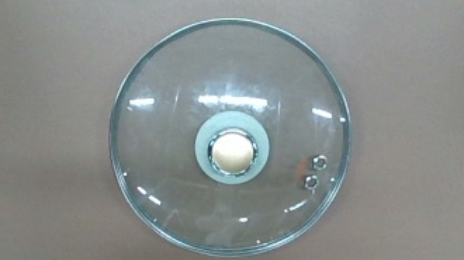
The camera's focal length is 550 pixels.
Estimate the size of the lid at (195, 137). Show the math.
True size ≈ 23.6 cm
Edge pixels: (111, 137), (349, 137)
Apparent size = 349 - 111 = 238 px
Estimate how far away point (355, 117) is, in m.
0.539
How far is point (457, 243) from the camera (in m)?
0.567
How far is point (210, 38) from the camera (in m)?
0.522
